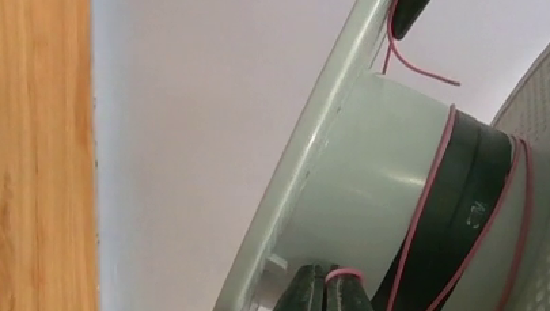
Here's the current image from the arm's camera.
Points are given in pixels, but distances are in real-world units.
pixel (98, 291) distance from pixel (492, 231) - 51.3 cm
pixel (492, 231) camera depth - 15.0 cm
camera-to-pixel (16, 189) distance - 49.2 cm
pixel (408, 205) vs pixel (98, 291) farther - pixel (98, 291)
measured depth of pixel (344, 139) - 14.9 cm
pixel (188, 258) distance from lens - 60.5 cm
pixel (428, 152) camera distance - 15.4 cm
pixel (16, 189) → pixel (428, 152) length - 42.2 cm
